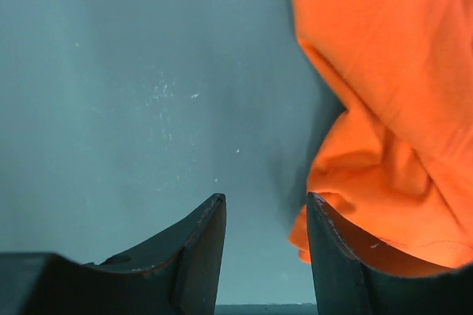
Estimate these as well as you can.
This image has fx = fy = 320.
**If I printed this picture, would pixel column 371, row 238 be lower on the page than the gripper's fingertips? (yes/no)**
yes

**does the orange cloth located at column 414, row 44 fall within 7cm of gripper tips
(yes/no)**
no

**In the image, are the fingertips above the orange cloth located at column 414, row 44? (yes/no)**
no

